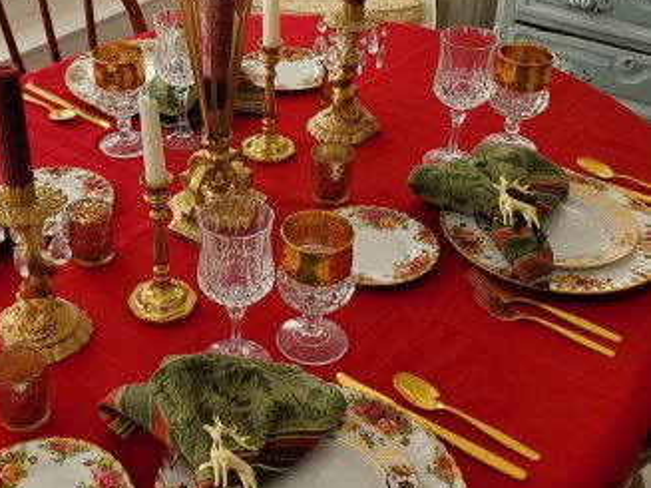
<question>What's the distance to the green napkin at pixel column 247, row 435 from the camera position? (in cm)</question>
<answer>It's roughly 112.8 centimetres from the lens.</answer>
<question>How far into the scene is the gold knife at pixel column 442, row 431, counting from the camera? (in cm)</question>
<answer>The camera is 119.7 centimetres from the gold knife at pixel column 442, row 431.</answer>
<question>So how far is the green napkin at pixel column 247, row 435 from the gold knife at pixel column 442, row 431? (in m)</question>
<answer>Just about 0.201 metres.</answer>
